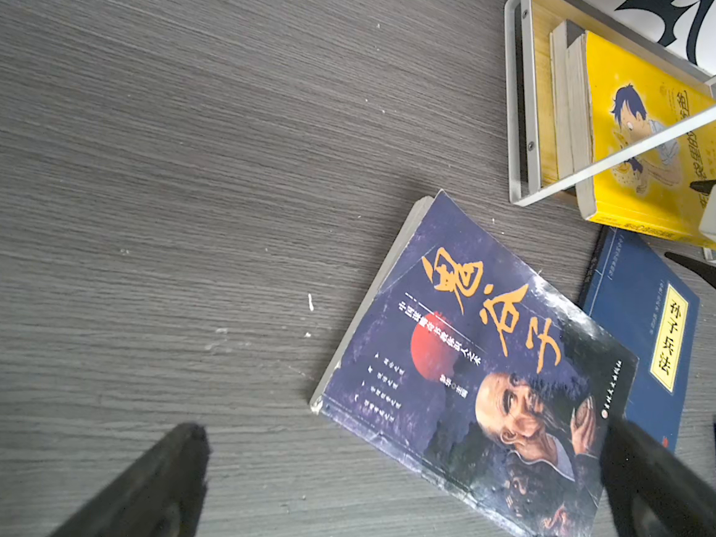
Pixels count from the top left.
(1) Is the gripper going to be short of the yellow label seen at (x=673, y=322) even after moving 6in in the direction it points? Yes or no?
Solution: Yes.
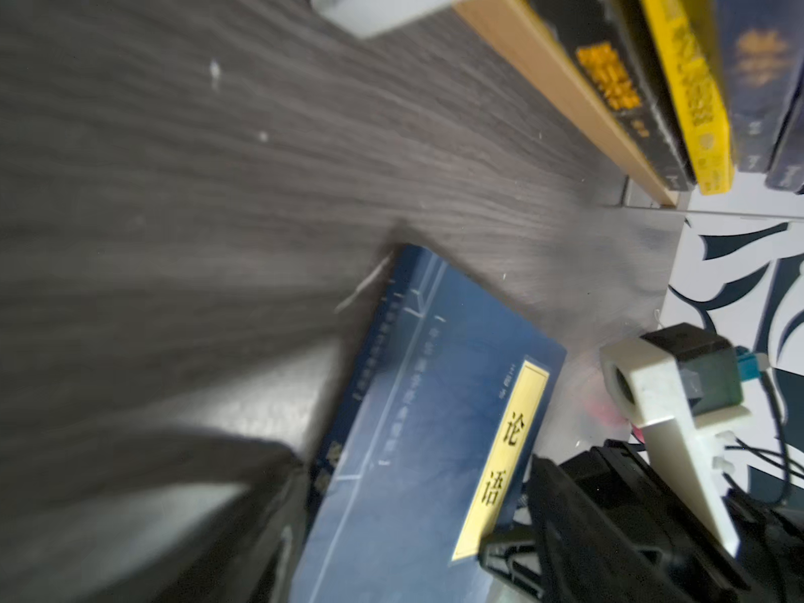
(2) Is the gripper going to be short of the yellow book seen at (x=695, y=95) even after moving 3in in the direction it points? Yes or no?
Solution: No.
